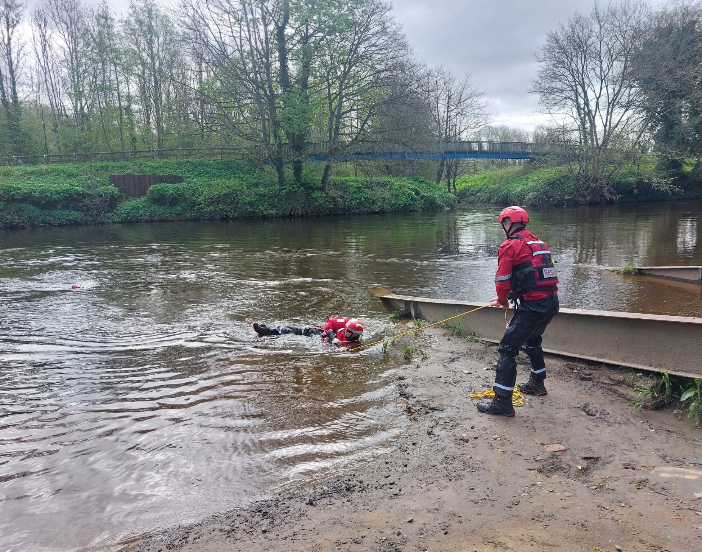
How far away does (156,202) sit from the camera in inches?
1252

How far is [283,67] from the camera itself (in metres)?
30.4

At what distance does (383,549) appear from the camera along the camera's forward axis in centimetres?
264

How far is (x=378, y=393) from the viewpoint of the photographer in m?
5.21

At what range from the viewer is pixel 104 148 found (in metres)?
39.8

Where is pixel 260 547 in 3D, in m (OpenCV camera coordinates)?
(-0.54, 1.63, 2.75)

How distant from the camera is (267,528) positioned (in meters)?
2.95

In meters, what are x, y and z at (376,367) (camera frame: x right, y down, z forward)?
(0.33, 1.21, 6.07)

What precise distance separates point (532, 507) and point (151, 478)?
290 cm

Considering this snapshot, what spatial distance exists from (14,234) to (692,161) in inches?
1829

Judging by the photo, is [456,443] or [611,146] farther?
[611,146]

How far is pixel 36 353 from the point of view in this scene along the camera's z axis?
6.93 meters

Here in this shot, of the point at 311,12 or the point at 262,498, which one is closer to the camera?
the point at 262,498

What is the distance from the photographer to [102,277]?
41.7 feet

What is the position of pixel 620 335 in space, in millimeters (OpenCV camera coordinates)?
(2903, 643, 4930)

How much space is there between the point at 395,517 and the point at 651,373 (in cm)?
323

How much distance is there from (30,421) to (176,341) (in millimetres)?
2655

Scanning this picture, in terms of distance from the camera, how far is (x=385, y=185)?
33906 mm

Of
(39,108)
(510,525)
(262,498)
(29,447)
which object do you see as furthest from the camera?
(39,108)

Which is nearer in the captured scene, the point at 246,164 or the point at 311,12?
the point at 311,12

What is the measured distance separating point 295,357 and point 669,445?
173 inches

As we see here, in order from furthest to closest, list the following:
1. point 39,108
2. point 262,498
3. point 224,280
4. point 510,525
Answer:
point 39,108, point 224,280, point 262,498, point 510,525

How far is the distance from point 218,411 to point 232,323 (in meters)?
3.63
